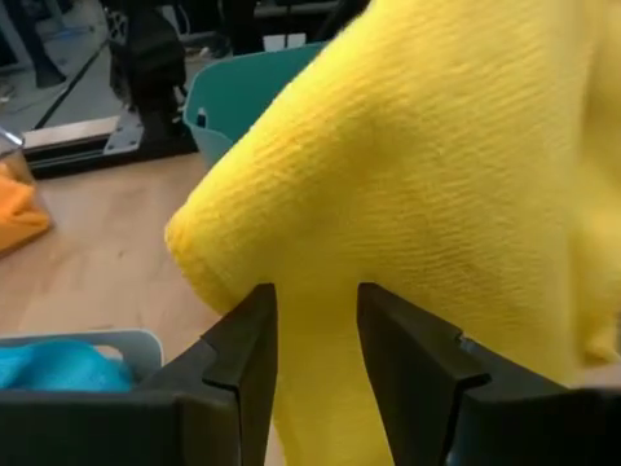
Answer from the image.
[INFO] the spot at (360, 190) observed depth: 11.2 centimeters
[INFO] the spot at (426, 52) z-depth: 10.6 centimeters
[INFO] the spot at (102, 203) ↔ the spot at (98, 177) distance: 6.9 centimeters
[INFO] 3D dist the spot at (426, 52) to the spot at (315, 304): 7.3 centimeters
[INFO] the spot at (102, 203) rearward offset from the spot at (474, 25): 39.3 centimeters
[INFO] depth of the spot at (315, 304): 12.3 centimeters
